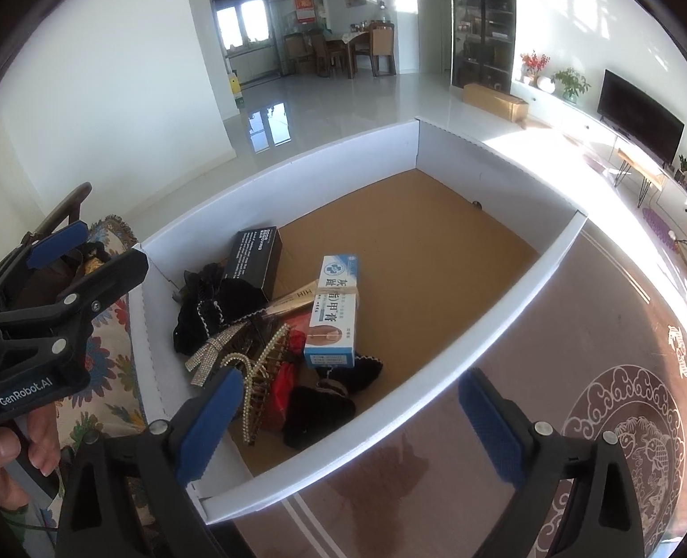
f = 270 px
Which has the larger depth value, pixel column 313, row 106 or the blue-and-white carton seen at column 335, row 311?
pixel column 313, row 106
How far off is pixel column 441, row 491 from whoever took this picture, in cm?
17.1
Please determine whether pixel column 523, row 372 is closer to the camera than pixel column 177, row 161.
Yes.
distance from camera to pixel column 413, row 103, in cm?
223.2
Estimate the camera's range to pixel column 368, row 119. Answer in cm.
203.1
